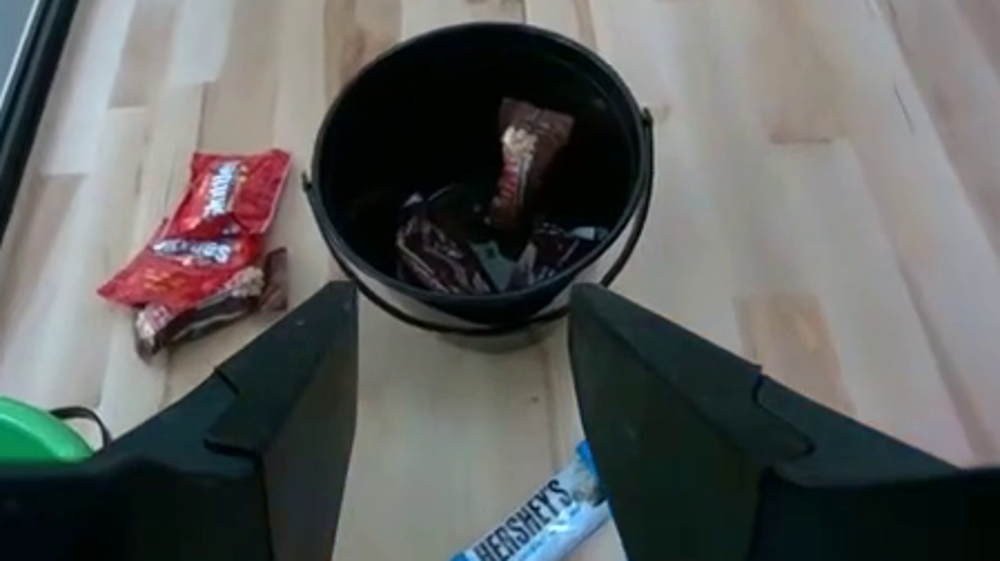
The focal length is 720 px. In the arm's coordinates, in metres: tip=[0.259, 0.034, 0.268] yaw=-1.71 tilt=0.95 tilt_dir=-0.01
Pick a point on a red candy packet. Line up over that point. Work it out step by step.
Red candy packet: at (239, 181)
Where the gripper would land: (530, 547)
Offset right in the image ≈ -0.158 m
Offset up in the image ≈ 0.207 m
Image right, in the arm's axes = (cos(yaw), sin(yaw)) = (cos(-1.71), sin(-1.71)) = (-0.139, -0.990)
Image up, in the arm's axes = (-sin(yaw), cos(yaw)) = (0.990, -0.139)
Move = offset right · image right + offset up · image up = -0.158 · (-0.139, -0.990) + 0.207 · (0.990, -0.139) = (0.227, 0.128) m
Target = tip + move = (0.259, 0.034) + (0.227, 0.128) = (0.486, 0.162) m
Length of the move = √(0.227² + 0.128²) = 0.261 m
Already lined up (within 0.02 m)? 0.261 ≥ 0.02, so no
